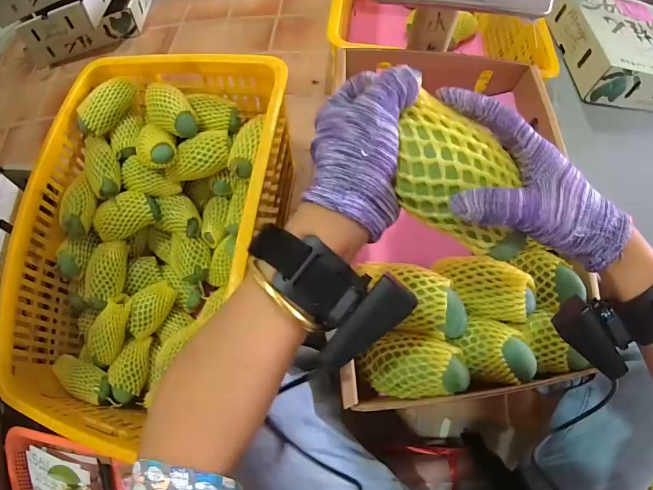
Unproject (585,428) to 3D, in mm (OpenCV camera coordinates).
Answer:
(291, 227, 353)

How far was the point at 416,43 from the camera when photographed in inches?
19.25

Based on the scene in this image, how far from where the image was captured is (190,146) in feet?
1.94

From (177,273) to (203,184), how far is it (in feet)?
0.55

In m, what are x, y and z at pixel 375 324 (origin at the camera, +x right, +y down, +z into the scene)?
(0.029, 0.048, 0.234)

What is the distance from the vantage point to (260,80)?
0.63 metres

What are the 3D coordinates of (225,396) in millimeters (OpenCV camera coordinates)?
(-57, 80, 195)

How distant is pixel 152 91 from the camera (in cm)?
58.8

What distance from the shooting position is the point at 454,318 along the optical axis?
13.93 inches

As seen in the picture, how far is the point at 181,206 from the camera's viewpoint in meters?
0.65

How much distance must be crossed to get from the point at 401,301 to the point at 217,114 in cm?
52.3

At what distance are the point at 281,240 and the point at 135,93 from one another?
58.1 cm

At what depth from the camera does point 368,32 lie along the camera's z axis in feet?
2.98

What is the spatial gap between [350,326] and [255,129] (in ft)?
1.48

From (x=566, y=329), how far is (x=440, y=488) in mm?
378

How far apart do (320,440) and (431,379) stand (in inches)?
4.63

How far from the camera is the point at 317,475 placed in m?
0.30

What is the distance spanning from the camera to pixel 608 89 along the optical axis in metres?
0.59
